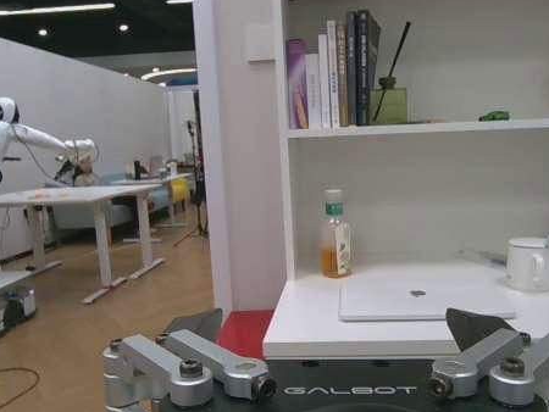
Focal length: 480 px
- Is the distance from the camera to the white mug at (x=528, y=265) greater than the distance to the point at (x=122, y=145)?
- no
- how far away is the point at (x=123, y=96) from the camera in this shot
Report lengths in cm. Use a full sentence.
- The depth of the point at (x=123, y=96) is 606.8 cm.
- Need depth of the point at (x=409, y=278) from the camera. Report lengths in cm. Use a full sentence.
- Relative to the camera, the point at (x=409, y=278) sits at a depth of 107.7 cm.
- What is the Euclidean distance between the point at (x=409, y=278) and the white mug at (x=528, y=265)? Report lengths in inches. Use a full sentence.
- The 3D distance between the point at (x=409, y=278) and the white mug at (x=528, y=265) comes to 10.2 in.
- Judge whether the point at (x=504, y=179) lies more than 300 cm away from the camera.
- no
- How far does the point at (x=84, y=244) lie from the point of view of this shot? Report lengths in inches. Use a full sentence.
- From the viewpoint of this photo, the point at (x=84, y=244) is 216.3 in away.
